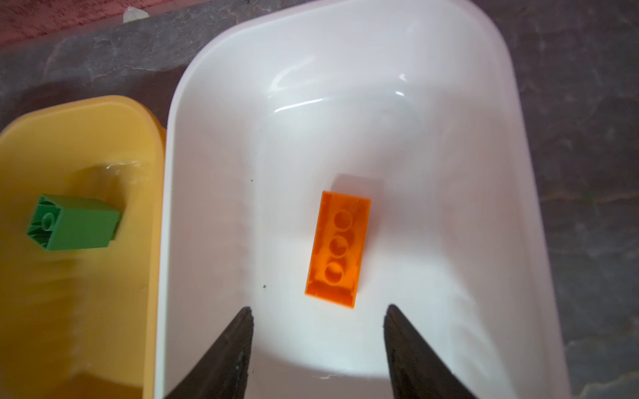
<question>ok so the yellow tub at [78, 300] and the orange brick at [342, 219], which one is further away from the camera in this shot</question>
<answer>yellow tub</answer>
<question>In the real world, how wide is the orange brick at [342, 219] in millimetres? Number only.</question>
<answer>31</answer>
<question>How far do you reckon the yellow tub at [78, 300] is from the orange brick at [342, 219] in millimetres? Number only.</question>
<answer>244</answer>
